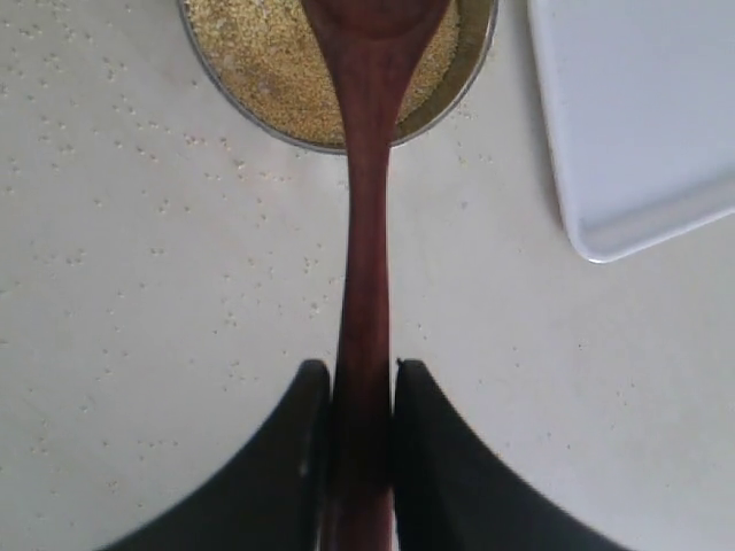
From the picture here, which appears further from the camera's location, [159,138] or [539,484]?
[539,484]

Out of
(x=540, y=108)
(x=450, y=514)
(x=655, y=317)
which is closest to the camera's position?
(x=450, y=514)

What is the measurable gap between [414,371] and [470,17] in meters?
0.202

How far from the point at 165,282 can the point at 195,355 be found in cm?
4.4

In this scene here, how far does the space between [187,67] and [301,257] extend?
0.114 m

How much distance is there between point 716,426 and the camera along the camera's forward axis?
45.7cm

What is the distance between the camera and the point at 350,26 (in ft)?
0.381

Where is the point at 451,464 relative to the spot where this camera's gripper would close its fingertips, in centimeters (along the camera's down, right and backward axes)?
(-0.2, 1.2, 4.1)

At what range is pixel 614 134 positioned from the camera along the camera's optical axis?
14.60 inches

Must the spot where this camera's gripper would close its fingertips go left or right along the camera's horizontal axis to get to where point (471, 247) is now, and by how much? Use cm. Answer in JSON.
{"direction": "right", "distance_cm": 6.7}

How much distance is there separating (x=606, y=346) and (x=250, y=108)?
0.986 ft

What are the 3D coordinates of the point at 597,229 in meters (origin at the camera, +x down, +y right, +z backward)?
(-0.015, 0.155, -0.380)

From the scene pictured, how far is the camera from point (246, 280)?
31.2 centimetres

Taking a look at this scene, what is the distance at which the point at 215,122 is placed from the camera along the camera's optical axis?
0.291 metres

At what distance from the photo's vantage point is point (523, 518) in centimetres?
6.6

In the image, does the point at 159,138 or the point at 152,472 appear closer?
the point at 159,138

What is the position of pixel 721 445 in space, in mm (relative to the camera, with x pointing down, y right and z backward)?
(158, 289, -463)

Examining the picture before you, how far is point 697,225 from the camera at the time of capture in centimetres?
39.7

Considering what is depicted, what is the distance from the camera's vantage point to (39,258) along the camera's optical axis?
10.89 inches

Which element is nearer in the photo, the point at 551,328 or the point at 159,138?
the point at 159,138

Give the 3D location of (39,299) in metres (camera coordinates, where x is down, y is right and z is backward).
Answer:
(0.023, -0.160, -0.280)

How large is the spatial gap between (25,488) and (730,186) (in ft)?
1.581

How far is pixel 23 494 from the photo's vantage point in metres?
0.294

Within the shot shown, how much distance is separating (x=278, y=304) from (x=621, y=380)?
0.262m

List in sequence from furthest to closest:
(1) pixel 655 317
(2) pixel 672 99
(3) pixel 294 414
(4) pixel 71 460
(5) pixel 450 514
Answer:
(1) pixel 655 317
(2) pixel 672 99
(4) pixel 71 460
(3) pixel 294 414
(5) pixel 450 514

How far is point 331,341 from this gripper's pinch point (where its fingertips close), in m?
0.216

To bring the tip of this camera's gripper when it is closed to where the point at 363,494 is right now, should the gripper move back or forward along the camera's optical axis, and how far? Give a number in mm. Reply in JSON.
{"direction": "back", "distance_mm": 25}
